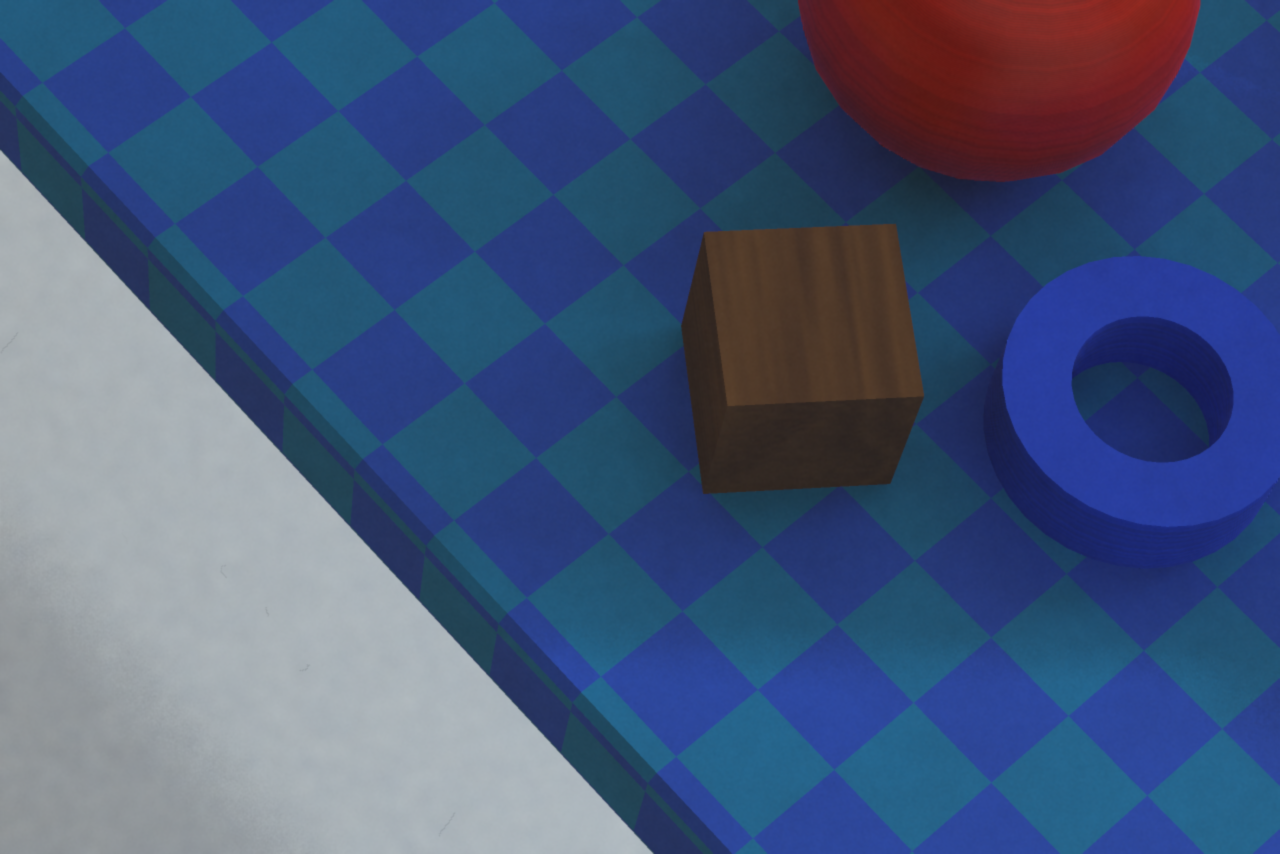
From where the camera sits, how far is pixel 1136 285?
26.96 inches

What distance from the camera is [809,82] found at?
2.366 ft

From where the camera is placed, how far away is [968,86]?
2.173 feet

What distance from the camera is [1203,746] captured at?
662mm

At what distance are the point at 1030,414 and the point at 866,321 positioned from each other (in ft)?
0.131

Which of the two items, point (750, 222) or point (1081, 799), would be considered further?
point (750, 222)

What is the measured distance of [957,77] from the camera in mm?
662

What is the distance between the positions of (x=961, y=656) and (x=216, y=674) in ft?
2.771

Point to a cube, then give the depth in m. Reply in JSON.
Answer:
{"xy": [800, 358], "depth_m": 0.648}

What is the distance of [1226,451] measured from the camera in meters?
0.670

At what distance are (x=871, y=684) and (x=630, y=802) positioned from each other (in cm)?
5.1

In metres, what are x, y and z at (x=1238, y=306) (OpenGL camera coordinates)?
(0.118, 0.024, -0.685)

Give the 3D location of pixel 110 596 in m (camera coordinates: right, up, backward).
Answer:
(-0.226, -0.072, -1.484)

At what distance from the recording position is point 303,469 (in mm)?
696

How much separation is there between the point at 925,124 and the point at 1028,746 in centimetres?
12.1

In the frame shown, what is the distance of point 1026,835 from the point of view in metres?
0.650
